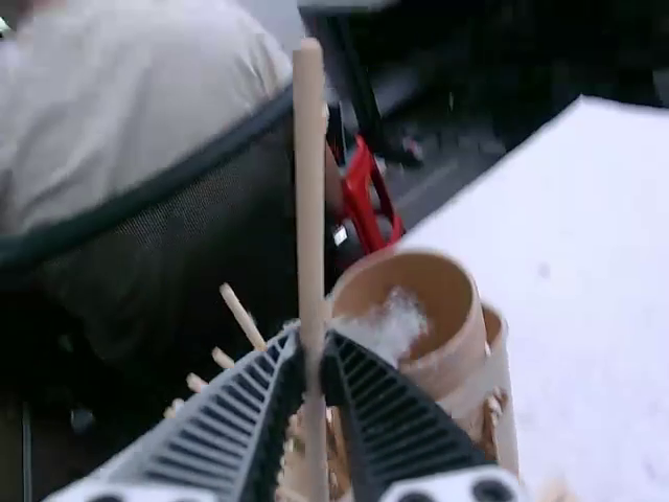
What's the depth to pixel x=620, y=293? Round it.
16 inches.
Quick one: depth of pixel x=435, y=41? Round it.
97 inches.
Pixel x=66, y=93 and pixel x=141, y=427: which one is nearer to the camera?
Pixel x=66, y=93.
How far do you reckon pixel x=141, y=427 is from pixel x=435, y=41? Round it.
93 inches.
Please tell me the depth of pixel x=631, y=155 as seen from the camera. Round it.
21 inches.
